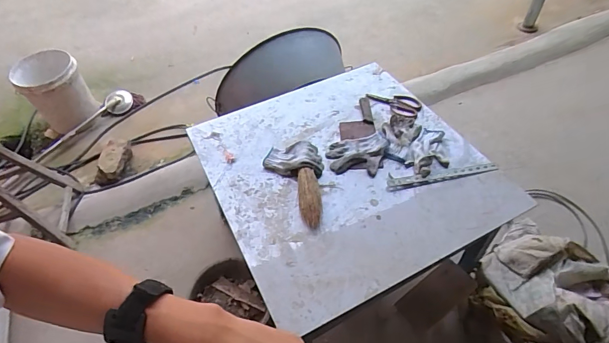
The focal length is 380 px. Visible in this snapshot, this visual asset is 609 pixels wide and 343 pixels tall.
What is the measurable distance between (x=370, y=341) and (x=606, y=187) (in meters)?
1.39

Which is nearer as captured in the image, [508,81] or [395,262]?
[395,262]

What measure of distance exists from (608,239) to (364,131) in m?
1.33

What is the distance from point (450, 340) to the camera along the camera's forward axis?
4.576ft

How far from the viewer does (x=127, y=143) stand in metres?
1.95

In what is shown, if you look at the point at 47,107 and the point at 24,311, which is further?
the point at 47,107

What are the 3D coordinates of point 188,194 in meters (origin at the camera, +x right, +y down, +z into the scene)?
(-0.566, 0.109, 1.824)

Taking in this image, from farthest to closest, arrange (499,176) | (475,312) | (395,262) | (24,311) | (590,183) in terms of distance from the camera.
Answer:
(590,183) → (475,312) → (499,176) → (395,262) → (24,311)

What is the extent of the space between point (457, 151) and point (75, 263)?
115.4 centimetres

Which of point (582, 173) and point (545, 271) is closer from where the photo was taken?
point (545, 271)

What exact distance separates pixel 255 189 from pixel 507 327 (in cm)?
95.9

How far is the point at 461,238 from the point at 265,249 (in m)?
0.53

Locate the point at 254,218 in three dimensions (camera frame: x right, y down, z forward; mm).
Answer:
(-146, 134, 1091)

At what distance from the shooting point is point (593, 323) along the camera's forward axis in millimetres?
1256

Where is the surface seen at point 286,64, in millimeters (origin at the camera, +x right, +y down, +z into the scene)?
(-75, -455, 1586)

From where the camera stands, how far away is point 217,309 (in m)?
0.35

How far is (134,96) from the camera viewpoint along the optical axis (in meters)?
2.28

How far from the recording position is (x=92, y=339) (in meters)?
1.44

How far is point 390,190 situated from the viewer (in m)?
1.16

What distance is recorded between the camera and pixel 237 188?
3.781 ft

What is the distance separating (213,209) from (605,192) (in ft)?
6.18

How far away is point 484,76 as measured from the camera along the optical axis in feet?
8.39

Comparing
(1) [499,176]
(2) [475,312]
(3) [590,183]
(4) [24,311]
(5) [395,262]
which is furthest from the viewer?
(3) [590,183]
